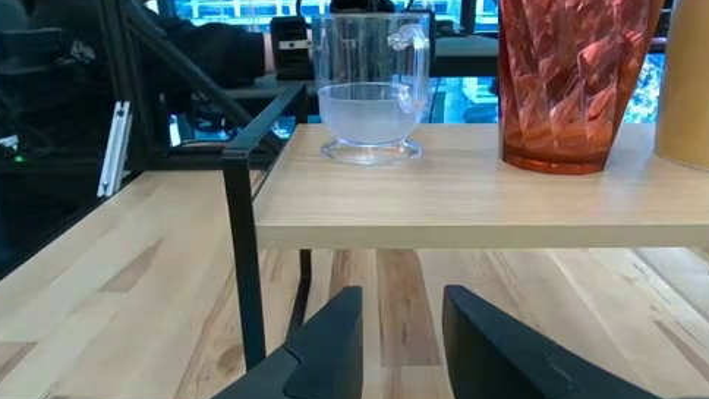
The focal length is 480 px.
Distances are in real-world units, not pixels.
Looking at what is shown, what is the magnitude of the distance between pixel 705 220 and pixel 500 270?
258 mm

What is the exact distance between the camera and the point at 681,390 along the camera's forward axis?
0.31 m

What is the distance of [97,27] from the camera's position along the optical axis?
75.2 centimetres

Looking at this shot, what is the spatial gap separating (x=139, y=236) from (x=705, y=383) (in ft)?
1.79

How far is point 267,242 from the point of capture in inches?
8.29

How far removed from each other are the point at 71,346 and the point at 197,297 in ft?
0.34

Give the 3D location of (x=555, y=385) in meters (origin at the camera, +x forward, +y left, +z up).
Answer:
(0.061, -0.027, -0.025)

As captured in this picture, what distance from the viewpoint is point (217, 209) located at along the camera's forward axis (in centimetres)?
61.5

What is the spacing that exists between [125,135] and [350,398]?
732 millimetres

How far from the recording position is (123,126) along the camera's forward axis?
0.72m

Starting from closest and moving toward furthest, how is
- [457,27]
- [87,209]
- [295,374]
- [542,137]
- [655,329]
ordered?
[295,374] < [542,137] < [655,329] < [87,209] < [457,27]

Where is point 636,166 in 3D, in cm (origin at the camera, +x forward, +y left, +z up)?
(28.2, -17.0, 2.0)

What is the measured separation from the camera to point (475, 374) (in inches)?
3.22

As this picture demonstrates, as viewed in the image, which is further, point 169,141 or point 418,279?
point 169,141

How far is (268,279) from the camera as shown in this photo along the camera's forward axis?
1.479 ft

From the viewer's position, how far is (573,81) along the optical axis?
24.5cm

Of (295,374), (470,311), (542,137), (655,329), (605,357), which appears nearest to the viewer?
(295,374)

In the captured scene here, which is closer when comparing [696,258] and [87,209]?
[696,258]

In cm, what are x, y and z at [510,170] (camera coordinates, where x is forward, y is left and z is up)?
(27.6, -9.1, 1.6)

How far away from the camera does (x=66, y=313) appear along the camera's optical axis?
1.323ft

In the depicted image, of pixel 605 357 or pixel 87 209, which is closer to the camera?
pixel 605 357

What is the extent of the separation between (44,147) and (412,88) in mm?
764

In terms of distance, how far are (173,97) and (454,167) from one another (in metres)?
0.65
